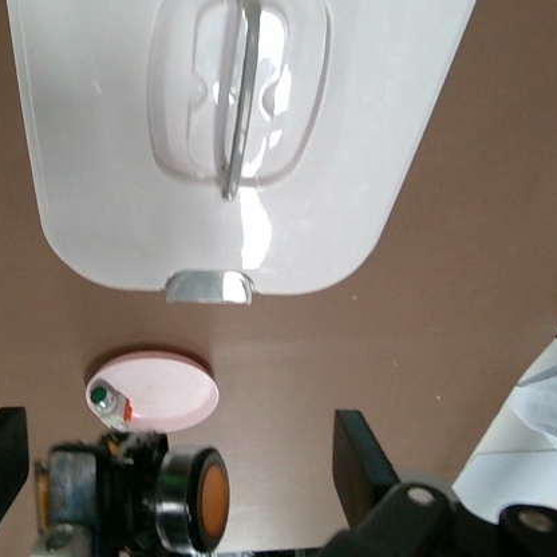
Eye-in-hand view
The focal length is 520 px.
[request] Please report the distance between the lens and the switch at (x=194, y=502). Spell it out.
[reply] twenty centimetres
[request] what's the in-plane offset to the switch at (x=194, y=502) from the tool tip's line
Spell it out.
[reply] right: zero centimetres and down: four centimetres
